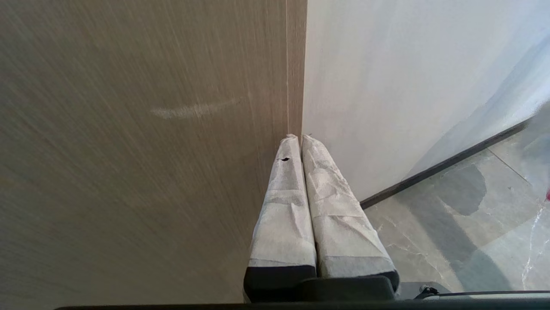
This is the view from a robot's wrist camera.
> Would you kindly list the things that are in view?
A brown wood-grain panel, a white wall with a dark baseboard, a grey tiled floor and two pale-wrapped gripper fingers are in view.
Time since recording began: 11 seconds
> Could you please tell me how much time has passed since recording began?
11 seconds
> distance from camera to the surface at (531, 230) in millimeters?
773 millimetres.
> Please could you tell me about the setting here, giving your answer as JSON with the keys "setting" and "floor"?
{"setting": "indoors, beside a wall and a wood-grain panel", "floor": "grey tiles"}
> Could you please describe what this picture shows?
Two gripper fingers wrapped in pale, wrinkled material point toward the edge where a brown wood-grain panel meets a white wall, with a grey tiled floor to the right.
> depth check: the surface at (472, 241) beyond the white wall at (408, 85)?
Yep.
